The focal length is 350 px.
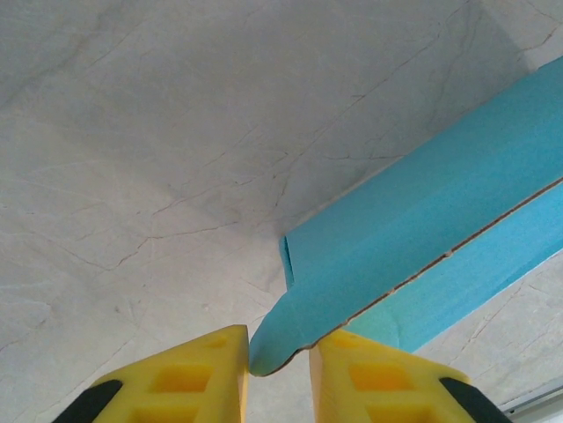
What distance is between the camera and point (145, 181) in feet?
0.727

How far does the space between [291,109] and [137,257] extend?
14.0 centimetres

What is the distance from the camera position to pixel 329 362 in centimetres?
7.0

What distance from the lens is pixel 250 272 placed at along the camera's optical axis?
234 millimetres

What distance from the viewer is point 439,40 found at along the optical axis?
21.7cm

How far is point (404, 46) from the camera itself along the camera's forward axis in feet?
0.711

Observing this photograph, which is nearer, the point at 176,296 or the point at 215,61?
the point at 215,61

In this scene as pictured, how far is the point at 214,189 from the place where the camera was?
225 mm

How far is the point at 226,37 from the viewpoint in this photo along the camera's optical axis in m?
0.211

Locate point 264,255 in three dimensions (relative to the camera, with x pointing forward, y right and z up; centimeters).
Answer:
(23.3, -0.8, -2.9)

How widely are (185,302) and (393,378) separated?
188mm

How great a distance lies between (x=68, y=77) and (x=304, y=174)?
6.23 inches

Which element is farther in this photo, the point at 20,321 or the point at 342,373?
the point at 20,321

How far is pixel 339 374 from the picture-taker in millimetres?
66

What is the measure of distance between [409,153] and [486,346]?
0.156 metres

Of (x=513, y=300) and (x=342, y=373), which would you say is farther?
(x=513, y=300)

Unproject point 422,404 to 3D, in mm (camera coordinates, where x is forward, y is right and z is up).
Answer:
(58, 25, -32)
